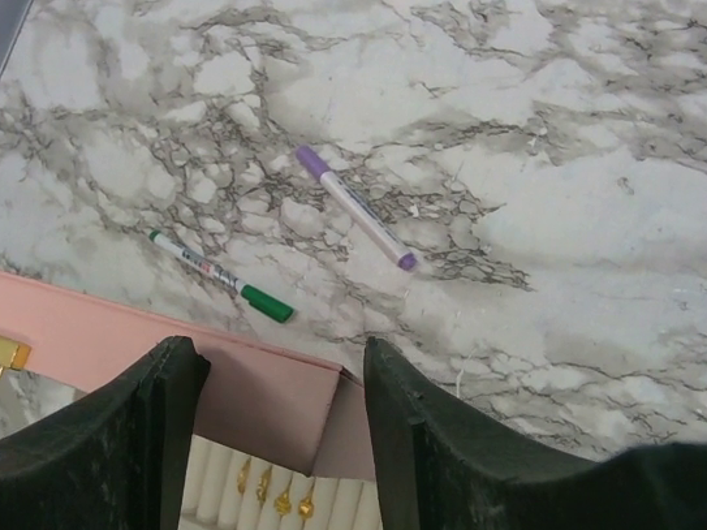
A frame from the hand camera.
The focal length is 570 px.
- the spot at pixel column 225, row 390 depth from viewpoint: 144 millimetres
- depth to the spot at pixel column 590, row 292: 352 millimetres
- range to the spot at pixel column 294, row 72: 440 millimetres
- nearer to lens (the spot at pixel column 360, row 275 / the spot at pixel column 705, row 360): The spot at pixel column 705, row 360
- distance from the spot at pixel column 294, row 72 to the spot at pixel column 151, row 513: 394 millimetres
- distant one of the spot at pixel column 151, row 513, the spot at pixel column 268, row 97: The spot at pixel column 268, row 97
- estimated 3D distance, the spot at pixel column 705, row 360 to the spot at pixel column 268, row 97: 340 millimetres
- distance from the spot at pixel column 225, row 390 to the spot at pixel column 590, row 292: 271 millimetres
